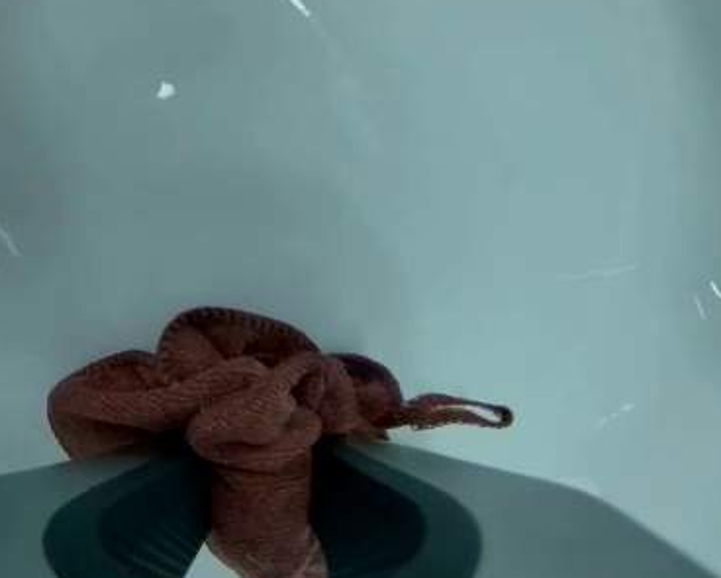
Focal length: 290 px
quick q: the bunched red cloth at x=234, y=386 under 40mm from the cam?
no
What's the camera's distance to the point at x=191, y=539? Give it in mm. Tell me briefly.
The distance between the lens and the point at x=191, y=539 is 70mm.
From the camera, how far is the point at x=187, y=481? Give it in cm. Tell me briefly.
From the viewpoint of this photo, the point at x=187, y=481 is 7.0cm away.
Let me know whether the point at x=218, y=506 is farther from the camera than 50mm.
yes
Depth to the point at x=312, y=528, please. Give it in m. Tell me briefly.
In camera coordinates, the point at x=312, y=528 has a depth of 0.090m.
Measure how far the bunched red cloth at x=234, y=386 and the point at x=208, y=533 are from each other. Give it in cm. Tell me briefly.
The 3D distance between the bunched red cloth at x=234, y=386 and the point at x=208, y=533 comes to 6.5cm.
